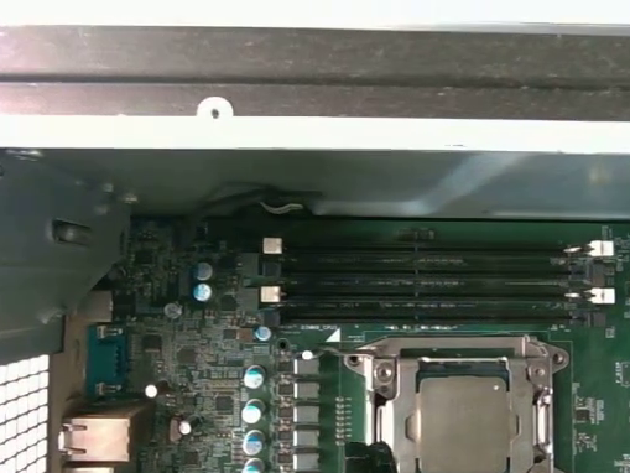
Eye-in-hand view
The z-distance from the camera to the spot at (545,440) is 0.208 meters.
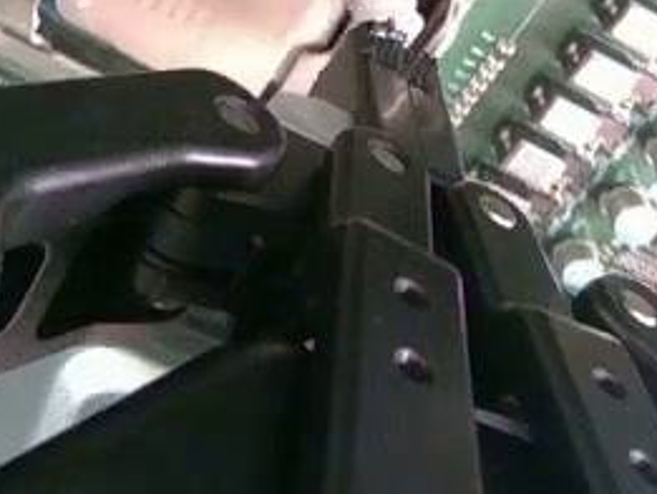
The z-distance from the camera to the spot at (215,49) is 0.167 meters.
